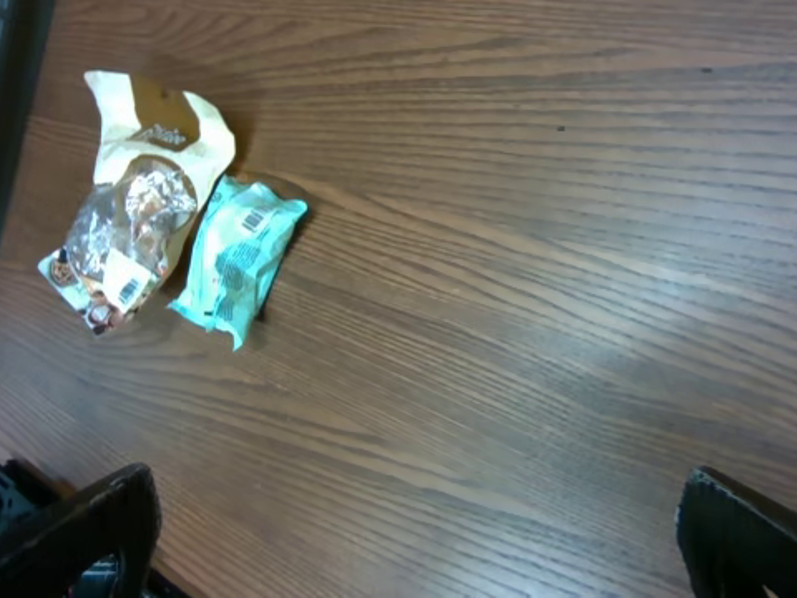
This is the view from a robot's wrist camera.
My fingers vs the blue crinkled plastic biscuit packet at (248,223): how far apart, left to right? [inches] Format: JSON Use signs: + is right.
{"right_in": -5}
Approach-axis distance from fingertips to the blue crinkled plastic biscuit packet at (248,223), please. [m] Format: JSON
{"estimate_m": 0.31}
